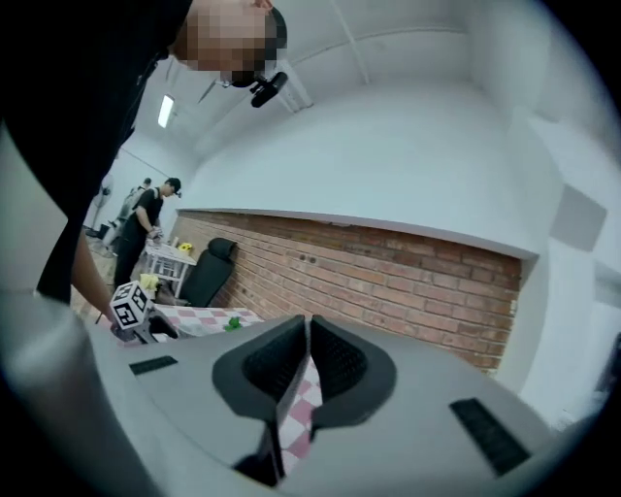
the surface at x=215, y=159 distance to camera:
222.5 cm
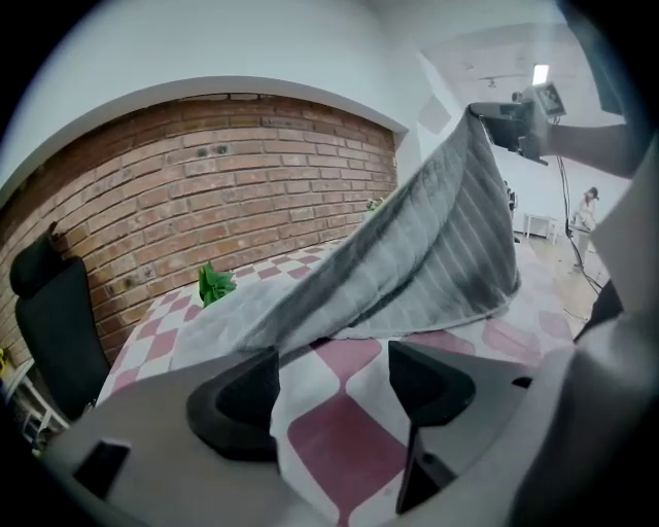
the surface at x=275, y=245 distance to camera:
62.1 cm
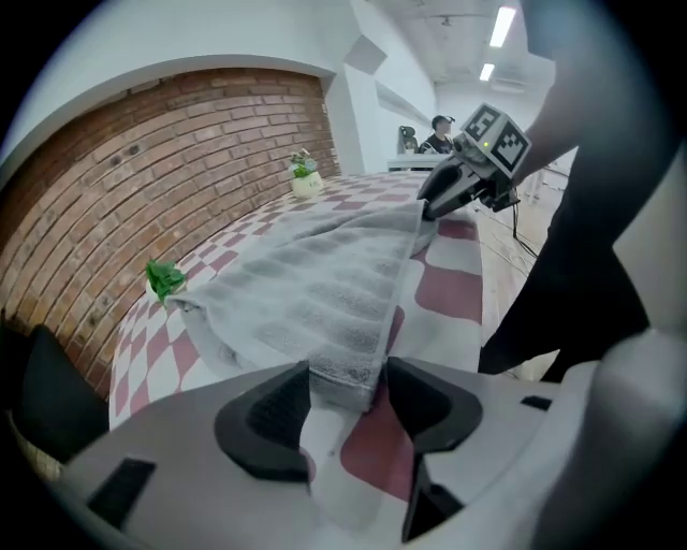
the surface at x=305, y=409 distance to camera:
7.9 cm
